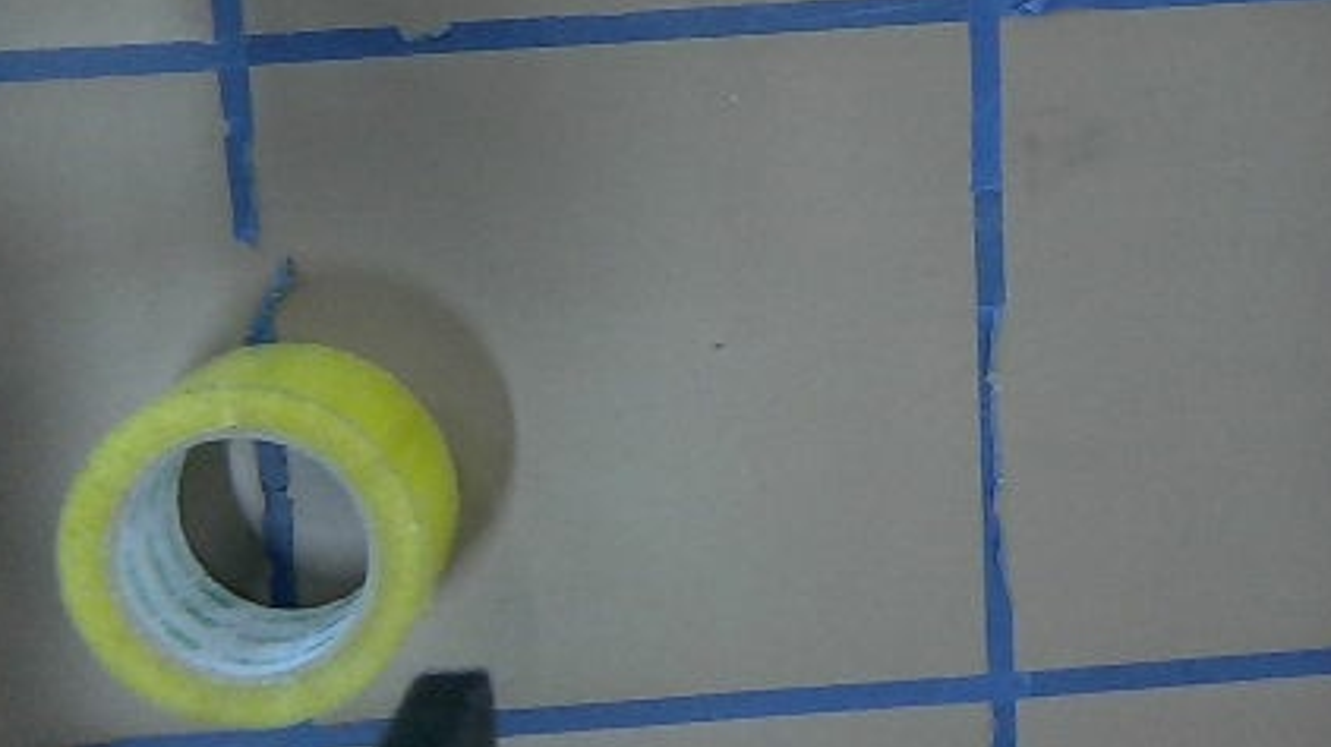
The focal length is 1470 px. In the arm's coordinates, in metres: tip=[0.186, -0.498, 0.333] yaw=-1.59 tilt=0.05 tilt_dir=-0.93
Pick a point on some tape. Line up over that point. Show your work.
Tape: at (219, 657)
Spot straight below the gripper: (828, 274)
Error right in the image ≈ -0.196 m
Error up in the image ≈ -0.112 m
Image right, in the arm's axes = (cos(yaw), sin(yaw)) = (cos(-1.59), sin(-1.59)) = (-0.019, -1.000)
Image up, in the arm's axes = (-sin(yaw), cos(yaw)) = (1.000, -0.019)
Move = error right · image right + error up · image up = -0.196 · (-0.019, -1.000) + (-0.112) · (1.000, -0.019) = (-0.108, 0.198) m
Target = tip + move = (0.186, -0.498) + (-0.108, 0.198) = (0.078, -0.300) m
Length of the move = √((-0.108)² + 0.198²) = 0.226 m
Lined up to begin with (within 0.02 m)? 0.226 ≥ 0.02, so no
